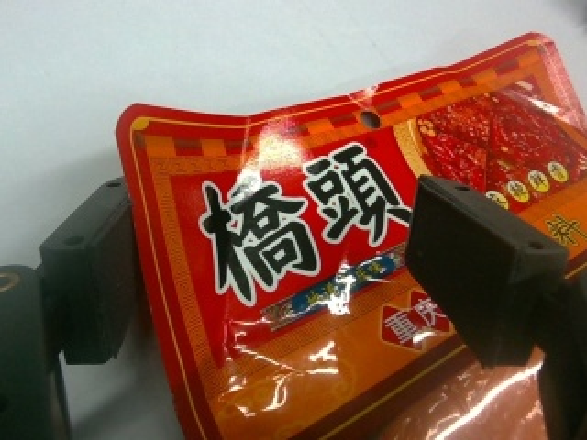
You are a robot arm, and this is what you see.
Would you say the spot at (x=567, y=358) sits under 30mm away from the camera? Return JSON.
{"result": false}
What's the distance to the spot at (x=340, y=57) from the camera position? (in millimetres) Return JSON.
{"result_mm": 158}
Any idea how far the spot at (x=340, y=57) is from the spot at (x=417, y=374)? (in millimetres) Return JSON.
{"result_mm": 118}
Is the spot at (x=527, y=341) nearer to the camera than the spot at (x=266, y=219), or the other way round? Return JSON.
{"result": "spot at (x=527, y=341)"}
